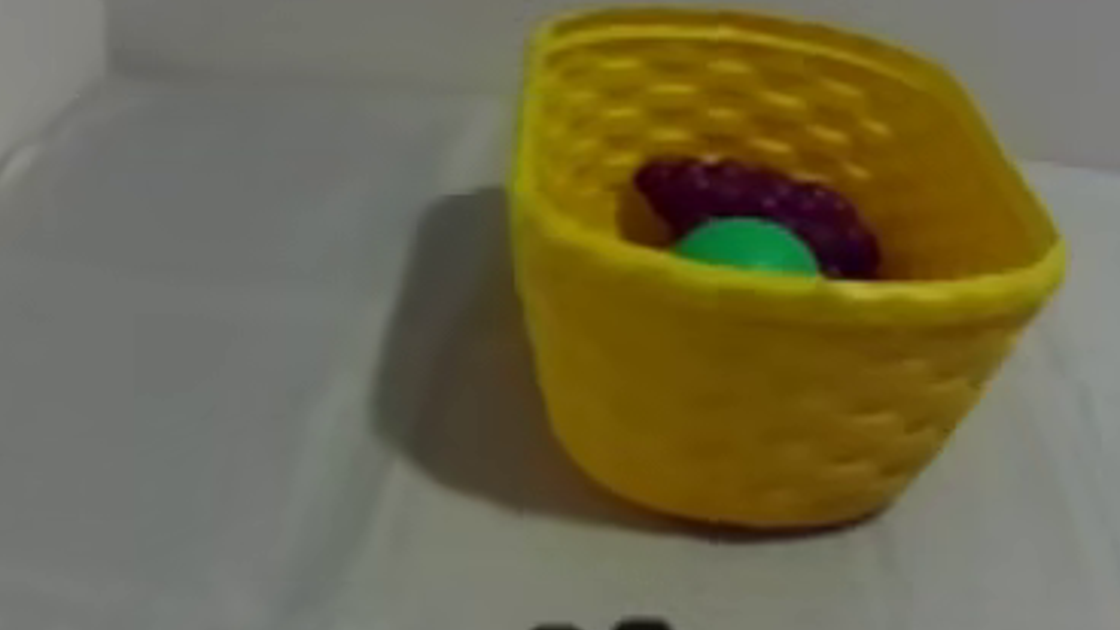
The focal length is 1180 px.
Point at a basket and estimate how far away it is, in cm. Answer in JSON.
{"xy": [759, 397], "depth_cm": 34.7}
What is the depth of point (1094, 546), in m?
0.391
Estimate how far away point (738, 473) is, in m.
0.371
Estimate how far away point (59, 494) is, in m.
0.401
